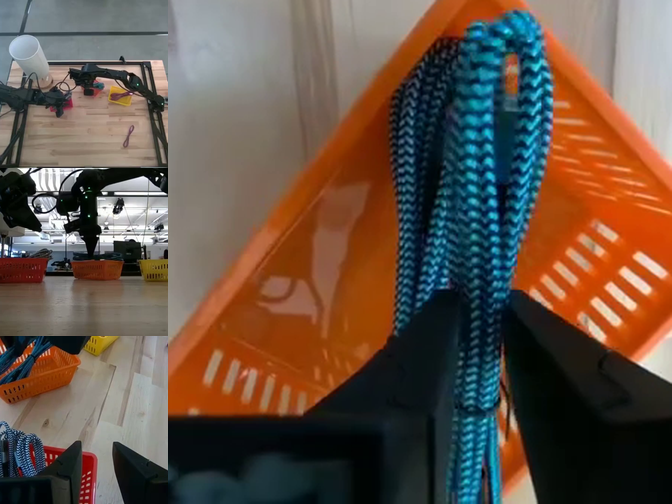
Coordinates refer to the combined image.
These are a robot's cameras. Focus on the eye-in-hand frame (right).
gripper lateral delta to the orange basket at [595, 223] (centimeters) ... 4.6 right
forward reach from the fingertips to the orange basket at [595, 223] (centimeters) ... 7.6
